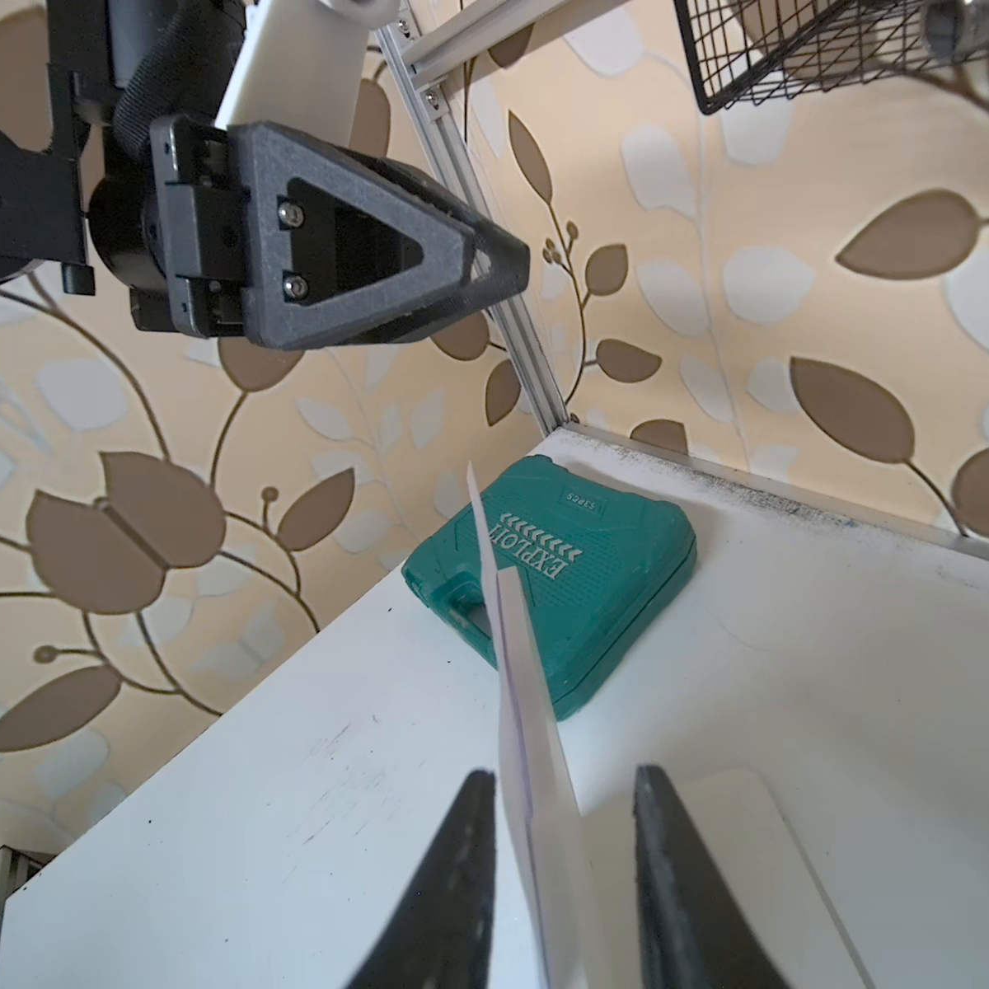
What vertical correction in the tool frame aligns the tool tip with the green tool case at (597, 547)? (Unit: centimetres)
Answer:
17 centimetres down
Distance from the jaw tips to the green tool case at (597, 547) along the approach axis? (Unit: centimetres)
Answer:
34 centimetres
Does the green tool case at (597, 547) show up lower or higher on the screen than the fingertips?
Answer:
higher
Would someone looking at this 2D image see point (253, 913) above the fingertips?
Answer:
no
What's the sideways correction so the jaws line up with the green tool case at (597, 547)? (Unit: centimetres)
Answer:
3 centimetres right
